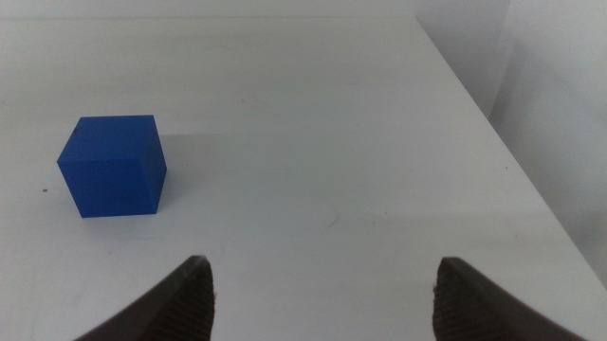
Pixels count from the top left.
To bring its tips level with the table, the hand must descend 122mm.
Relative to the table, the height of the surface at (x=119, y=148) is 51mm.
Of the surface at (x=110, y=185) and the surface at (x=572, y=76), the surface at (x=110, y=185) is higher.
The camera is 222mm above the table.
